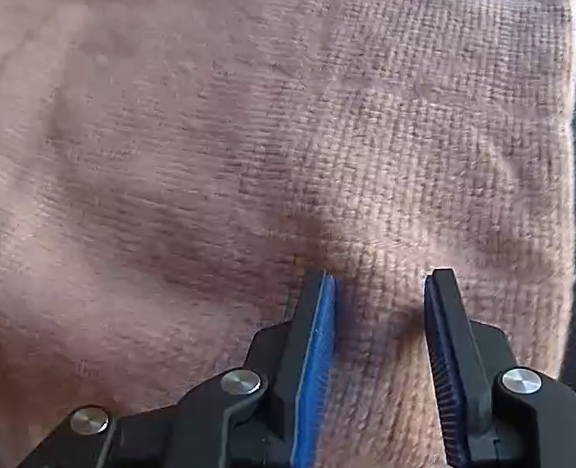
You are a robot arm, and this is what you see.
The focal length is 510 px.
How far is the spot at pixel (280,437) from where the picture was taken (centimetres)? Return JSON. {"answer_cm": 7.7}
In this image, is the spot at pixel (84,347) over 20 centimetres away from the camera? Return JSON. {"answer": false}
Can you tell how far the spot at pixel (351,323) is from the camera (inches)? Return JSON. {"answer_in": 5.1}
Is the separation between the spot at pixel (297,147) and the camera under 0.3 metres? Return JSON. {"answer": true}
